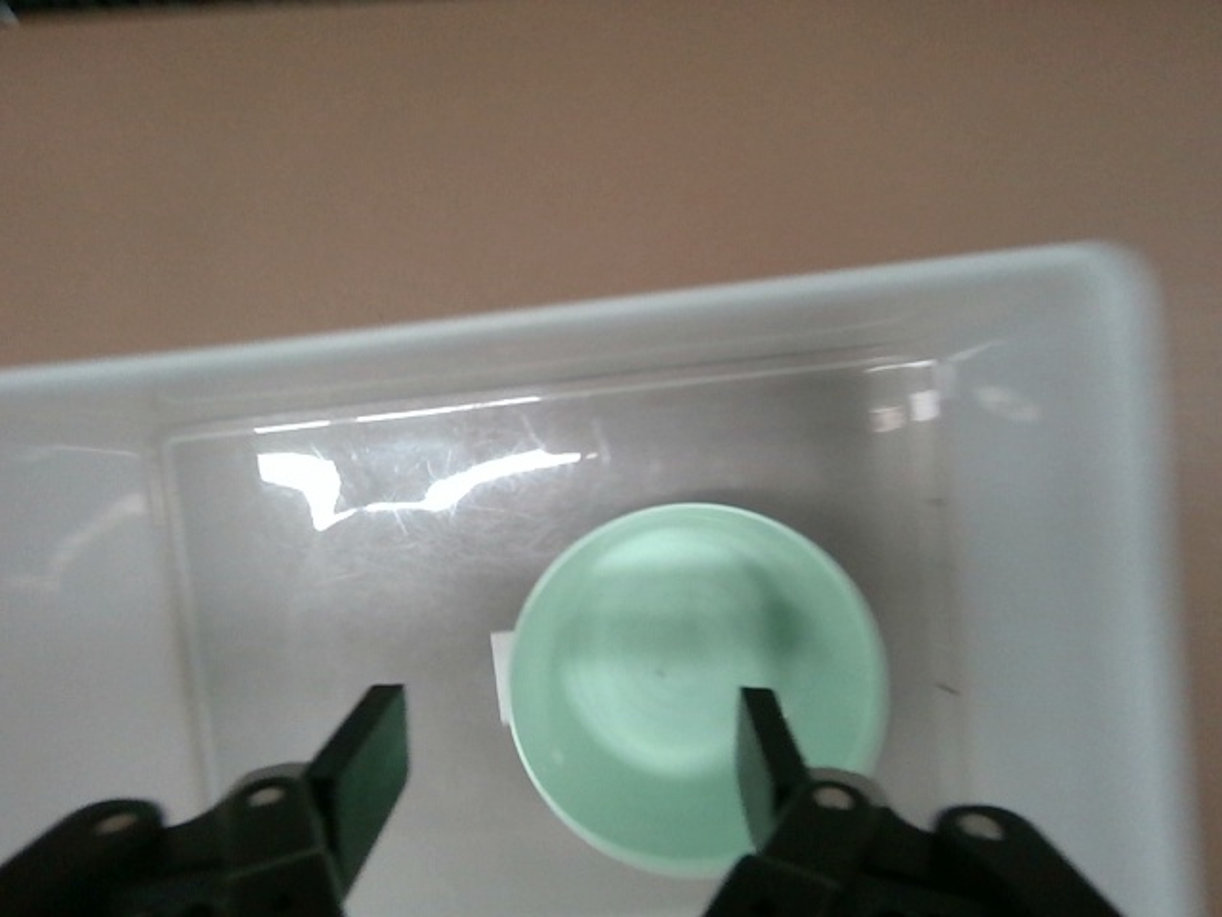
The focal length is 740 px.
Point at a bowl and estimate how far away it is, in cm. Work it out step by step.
Pixel: (695, 681)
Edges: (537, 785), (844, 574)
Size in pixels = √((844 - 537)² + (785 - 574)²) = 373 px
Physical size ≈ 13.1 cm
Distance = focal length × physical size / size in pixels = 740 × 13.1 / 373 = 26.0 cm
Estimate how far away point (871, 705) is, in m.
0.250
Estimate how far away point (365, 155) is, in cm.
27.4
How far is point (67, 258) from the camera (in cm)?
27.8
